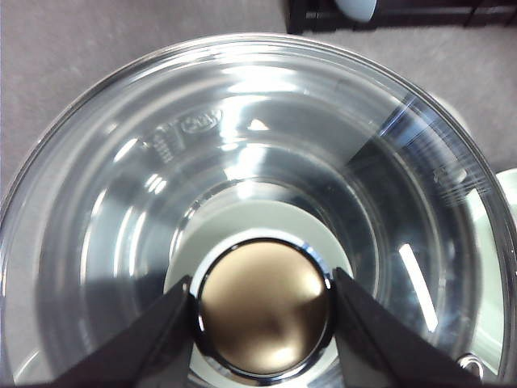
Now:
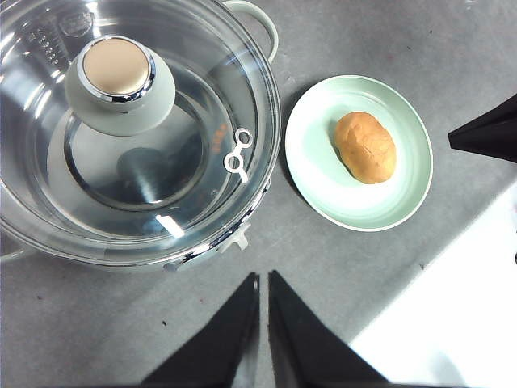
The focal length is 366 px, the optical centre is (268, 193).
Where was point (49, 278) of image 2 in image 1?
out of view
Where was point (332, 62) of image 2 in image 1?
[501, 140]
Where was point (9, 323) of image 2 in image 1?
out of view
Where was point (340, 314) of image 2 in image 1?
out of view
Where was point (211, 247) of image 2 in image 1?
out of view
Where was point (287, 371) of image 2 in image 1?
on the gripper
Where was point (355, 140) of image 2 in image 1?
out of view
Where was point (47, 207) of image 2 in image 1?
hidden
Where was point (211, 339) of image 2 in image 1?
on the gripper
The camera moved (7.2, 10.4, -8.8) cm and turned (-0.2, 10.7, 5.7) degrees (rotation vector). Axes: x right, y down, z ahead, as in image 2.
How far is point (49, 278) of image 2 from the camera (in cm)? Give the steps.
Match in image 1: out of view, so can't triangulate
Depth ≈ 37.0 cm
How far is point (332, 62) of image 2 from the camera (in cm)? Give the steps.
Match in image 1: (501, 140)
Lens distortion: small
Without the rotation = (501, 140) rotated by (0.2, -10.7, -5.7) degrees = (409, 126)
Shift in x = 409 - 332 = 77 px
Pixels from centre = 409 - 268 = 141 px
Depth = (focal length × move right - pixels from centre × move ahead) / shift = (366 × 7.2 - 141 × (-8.8)) / 77 = (2635.2 - (-1240.8)) / 77 = 3876 / 77 = 50.3 cm
